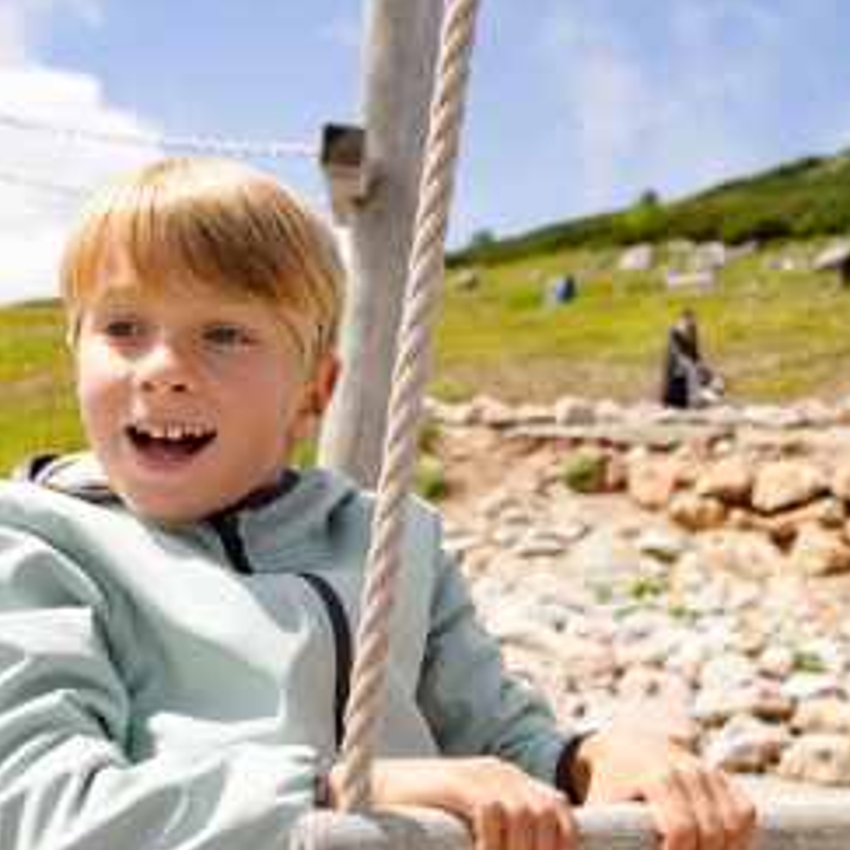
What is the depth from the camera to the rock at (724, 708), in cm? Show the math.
Edges: (691, 709), (758, 700)
Actual span across the line of sight ≈ 36.5 cm
Apparent span = √((758 - 691)² + (709 - 700)²) = 68 px
Focal length ≈ 1390 px
Distance from the camera = focal length · actual span / apparent span = 1390 · 36.5 / 68 = 746.1 cm
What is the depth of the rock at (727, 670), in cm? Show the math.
Edges: (698, 672), (756, 668)
Actual span across the line of sight ≈ 33.1 cm
Apparent span = √((756 - 698)² + (672 - 668)²) = 58 px
Distance from the camera = focal length · actual span / apparent span = 1390 · 33.1 / 58 = 793.3 cm
